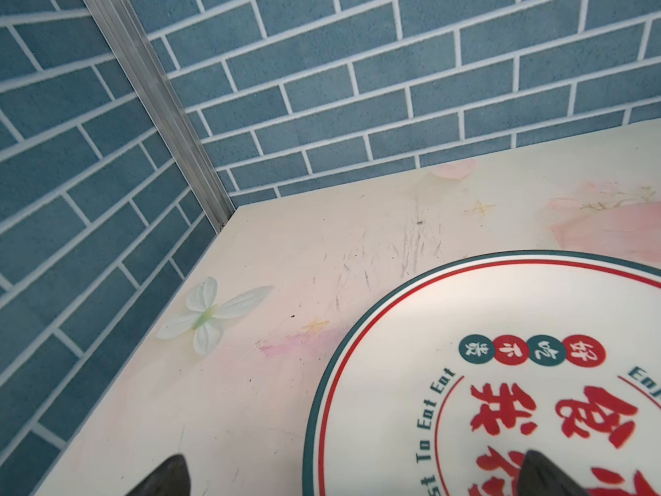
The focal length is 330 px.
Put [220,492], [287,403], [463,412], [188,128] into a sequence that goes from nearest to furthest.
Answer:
[463,412] < [220,492] < [287,403] < [188,128]

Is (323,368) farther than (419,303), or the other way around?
(323,368)

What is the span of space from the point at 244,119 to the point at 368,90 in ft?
0.587

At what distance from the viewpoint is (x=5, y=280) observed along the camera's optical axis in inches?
11.77

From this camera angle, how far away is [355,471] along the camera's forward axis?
0.143m

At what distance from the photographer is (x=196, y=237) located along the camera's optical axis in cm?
50.5

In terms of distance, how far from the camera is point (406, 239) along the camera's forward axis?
0.330m

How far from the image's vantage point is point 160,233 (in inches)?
17.84

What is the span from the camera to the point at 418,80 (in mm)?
420

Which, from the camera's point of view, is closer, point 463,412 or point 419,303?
point 463,412

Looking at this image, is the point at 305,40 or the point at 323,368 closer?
the point at 323,368

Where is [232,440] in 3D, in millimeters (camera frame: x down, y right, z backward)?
(120, -65, -219)

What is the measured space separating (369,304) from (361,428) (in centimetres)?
12.5

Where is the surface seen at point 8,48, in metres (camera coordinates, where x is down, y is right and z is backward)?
(-0.169, -0.291, -0.339)

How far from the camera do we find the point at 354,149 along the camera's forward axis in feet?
1.590

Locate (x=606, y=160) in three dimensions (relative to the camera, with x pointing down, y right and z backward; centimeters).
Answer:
(-8.1, 28.0, -32.8)

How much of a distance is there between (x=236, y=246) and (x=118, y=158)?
0.527ft

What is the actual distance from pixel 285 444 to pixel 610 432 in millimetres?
170

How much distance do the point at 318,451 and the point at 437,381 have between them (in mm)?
70

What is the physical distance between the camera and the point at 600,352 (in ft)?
0.506

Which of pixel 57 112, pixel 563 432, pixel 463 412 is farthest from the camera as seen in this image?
pixel 57 112

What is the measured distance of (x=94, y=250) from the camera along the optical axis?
37.3 centimetres

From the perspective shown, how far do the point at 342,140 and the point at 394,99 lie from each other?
86 mm
